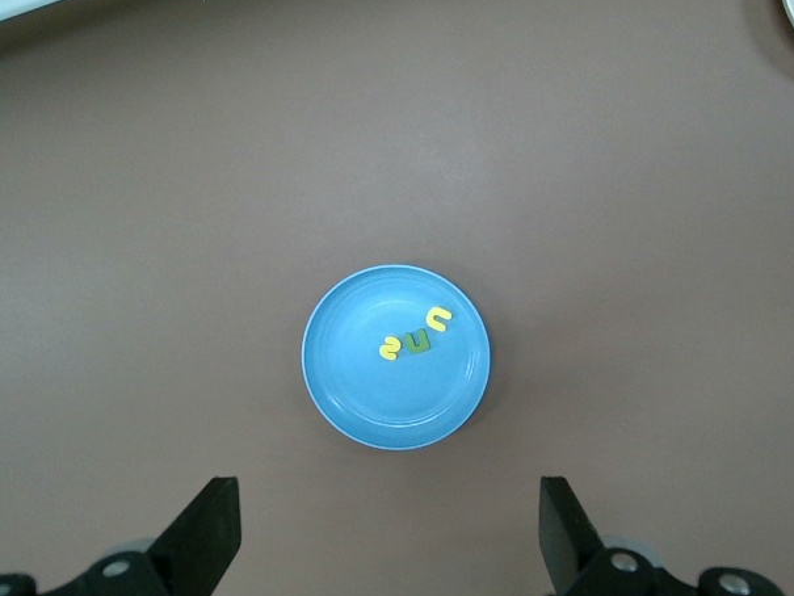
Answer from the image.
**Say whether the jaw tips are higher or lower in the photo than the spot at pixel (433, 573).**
Higher.

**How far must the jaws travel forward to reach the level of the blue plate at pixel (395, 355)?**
About 38.0 cm.

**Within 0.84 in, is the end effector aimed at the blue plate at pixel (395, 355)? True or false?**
False.

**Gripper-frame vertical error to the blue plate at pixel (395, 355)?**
3.6 cm down.

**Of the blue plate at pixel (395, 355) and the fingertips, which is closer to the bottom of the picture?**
The fingertips.

